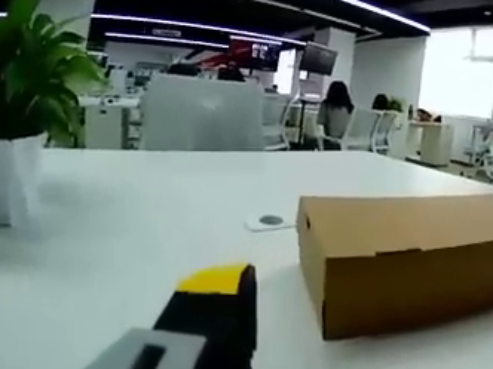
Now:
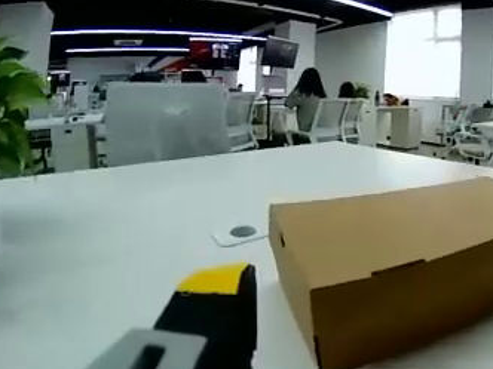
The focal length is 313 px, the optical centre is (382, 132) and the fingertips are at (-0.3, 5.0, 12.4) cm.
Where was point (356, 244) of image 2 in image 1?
[370, 232]
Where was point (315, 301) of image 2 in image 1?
[329, 269]
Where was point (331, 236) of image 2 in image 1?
[349, 224]
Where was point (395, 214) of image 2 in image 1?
[409, 214]
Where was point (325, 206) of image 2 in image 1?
[349, 202]
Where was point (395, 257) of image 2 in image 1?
[400, 245]
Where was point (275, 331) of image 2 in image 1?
[289, 304]
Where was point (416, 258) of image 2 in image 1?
[414, 247]
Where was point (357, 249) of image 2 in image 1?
[369, 235]
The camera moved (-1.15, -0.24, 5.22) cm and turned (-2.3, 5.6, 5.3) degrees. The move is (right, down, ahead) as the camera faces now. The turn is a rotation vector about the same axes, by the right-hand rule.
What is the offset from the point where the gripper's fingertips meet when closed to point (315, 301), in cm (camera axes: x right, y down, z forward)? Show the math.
Match in image 1: (329, 269)
Lens distortion: too large to triangulate
Depth by eye ≈ 16.7 cm
Right of the camera ≈ -4.0 cm
Down from the camera ≈ 10.3 cm
Offset = (right, down, depth) - fingertips = (-4.0, 10.3, 16.7) - (-0.3, 5.0, 12.4) = (-3.7, 5.3, 4.3) cm
Would the fingertips close on that exact spot? no
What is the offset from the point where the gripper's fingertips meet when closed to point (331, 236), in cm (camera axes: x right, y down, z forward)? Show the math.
Match in image 1: (349, 224)
Lens distortion: too large to triangulate
Depth by eye ≈ 23.7 cm
Right of the camera ≈ -4.0 cm
Down from the camera ≈ 8.2 cm
Offset = (right, down, depth) - fingertips = (-4.0, 8.2, 23.7) - (-0.3, 5.0, 12.4) = (-3.7, 3.2, 11.3) cm
Would the fingertips close on that exact spot? no
